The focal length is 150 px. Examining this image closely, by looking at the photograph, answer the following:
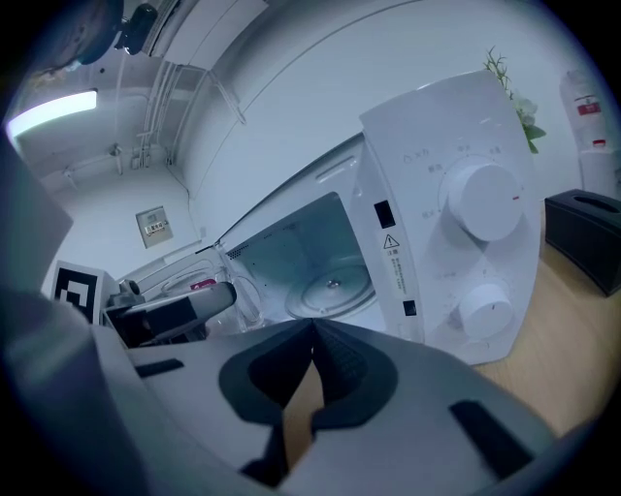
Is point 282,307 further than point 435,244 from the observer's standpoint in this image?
Yes

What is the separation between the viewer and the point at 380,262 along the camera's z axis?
13.4cm

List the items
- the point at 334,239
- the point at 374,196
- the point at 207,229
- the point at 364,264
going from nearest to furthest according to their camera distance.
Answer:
the point at 374,196
the point at 364,264
the point at 334,239
the point at 207,229

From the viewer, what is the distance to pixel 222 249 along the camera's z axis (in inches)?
11.57

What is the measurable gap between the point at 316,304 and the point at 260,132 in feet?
4.587

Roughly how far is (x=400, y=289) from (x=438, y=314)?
4.6 cm

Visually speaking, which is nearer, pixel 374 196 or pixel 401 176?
pixel 401 176

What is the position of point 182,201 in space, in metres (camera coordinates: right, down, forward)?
(-2.239, -0.804, 1.967)

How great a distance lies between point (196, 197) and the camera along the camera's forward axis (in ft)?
6.188

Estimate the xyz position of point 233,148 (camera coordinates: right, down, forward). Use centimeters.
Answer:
(-81.5, -101.3, 122.1)

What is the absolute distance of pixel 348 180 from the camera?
4.65 inches

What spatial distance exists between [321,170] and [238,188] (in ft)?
5.192

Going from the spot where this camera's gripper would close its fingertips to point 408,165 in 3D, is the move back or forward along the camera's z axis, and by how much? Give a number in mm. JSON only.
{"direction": "back", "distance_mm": 38}

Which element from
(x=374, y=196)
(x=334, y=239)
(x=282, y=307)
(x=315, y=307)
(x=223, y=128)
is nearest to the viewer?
(x=374, y=196)

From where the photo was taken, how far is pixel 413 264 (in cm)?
9.2

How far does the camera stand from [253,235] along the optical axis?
22.5 centimetres

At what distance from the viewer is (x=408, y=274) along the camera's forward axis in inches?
4.80

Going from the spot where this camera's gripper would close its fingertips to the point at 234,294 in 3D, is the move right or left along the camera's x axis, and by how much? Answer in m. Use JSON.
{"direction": "left", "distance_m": 0.065}

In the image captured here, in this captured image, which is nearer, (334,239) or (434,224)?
(434,224)

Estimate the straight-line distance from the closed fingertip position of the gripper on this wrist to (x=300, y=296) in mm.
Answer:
261

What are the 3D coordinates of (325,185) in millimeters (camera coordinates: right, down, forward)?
(12, -59, 131)

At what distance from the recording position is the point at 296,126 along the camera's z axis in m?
0.878

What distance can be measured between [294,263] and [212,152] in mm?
1928

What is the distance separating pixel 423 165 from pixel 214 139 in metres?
2.123

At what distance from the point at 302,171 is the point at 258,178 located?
1.302 meters

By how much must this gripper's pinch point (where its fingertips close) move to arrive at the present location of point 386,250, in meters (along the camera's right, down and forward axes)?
(0.074, -0.050, 0.019)

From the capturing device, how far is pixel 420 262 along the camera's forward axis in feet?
0.287
